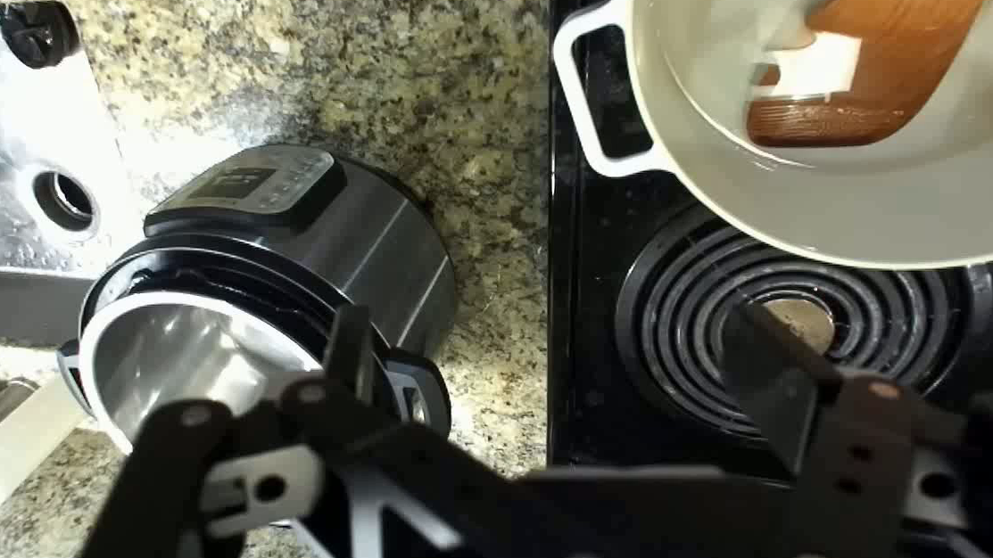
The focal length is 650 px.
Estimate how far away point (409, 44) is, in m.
0.48
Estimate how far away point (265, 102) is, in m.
0.53
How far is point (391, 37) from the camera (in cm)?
48.0
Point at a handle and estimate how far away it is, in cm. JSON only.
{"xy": [609, 13], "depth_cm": 27.8}
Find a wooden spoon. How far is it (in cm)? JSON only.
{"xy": [907, 7], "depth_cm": 31.0}
